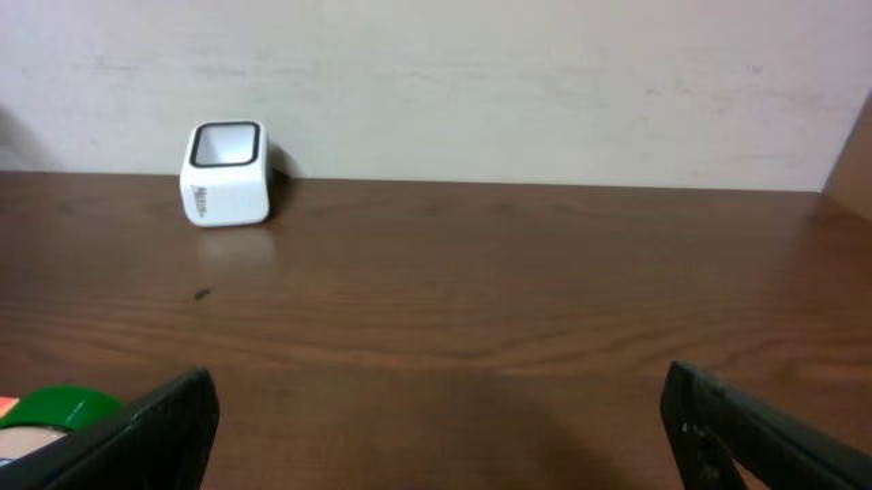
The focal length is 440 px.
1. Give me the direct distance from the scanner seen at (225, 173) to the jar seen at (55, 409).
Roughly 303 mm
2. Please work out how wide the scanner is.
Roughly 90 mm
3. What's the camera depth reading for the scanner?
Roughly 467 mm
